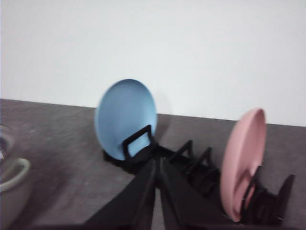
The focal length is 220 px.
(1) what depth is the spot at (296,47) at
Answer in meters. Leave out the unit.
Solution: 0.621
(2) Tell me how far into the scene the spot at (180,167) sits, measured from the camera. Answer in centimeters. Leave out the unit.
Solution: 52.2
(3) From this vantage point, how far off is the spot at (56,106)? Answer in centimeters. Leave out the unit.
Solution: 84.6
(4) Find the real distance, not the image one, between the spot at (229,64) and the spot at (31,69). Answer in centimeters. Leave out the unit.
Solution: 72.5
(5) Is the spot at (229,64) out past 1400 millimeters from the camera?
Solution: no
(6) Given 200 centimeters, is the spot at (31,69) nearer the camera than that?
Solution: yes
